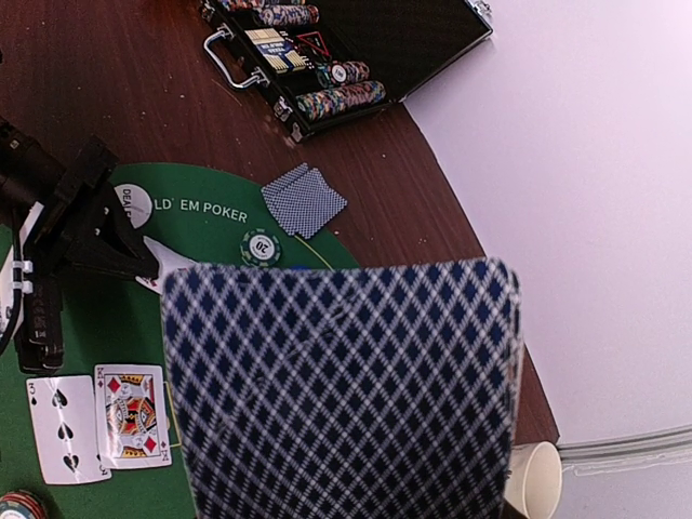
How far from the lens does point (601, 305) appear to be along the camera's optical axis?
494 millimetres

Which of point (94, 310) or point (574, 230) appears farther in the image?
point (574, 230)

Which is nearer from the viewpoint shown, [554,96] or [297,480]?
[297,480]

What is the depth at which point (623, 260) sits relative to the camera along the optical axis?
45.5 cm

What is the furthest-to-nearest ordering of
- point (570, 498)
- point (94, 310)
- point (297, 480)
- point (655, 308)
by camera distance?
1. point (570, 498)
2. point (655, 308)
3. point (94, 310)
4. point (297, 480)

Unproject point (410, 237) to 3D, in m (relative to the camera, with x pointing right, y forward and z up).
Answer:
(0.084, 0.513, 0.027)

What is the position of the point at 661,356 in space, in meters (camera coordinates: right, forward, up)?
(0.500, 0.428, -0.160)

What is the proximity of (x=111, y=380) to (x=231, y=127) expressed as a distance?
305mm

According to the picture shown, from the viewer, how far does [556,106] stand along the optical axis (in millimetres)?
470

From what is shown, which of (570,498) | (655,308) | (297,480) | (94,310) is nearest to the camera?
(297,480)

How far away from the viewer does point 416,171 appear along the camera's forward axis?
58.4cm

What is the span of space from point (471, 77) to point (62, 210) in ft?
1.98

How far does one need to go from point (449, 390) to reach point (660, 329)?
60.7cm

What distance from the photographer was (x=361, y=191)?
0.49 m

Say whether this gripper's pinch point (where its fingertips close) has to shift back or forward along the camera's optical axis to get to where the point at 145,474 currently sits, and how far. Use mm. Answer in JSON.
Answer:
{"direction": "forward", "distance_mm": 135}

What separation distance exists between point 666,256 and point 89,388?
2.309 ft

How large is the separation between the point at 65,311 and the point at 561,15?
71.5 centimetres

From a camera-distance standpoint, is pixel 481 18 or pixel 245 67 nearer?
pixel 245 67

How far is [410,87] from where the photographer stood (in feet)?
1.80

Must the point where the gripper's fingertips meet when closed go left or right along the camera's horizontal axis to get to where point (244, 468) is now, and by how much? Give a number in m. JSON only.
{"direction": "left", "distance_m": 0.018}

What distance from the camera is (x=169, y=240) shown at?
1.028ft

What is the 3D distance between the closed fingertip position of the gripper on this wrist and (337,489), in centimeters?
4.5

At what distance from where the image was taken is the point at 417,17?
1.646ft

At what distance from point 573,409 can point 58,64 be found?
94.5 cm

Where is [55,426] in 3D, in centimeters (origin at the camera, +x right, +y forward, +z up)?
(-22.5, 19.5, -12.9)

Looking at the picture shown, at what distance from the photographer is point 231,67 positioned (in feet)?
1.42

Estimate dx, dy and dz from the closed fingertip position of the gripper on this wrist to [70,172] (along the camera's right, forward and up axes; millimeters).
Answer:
(-163, 73, 103)
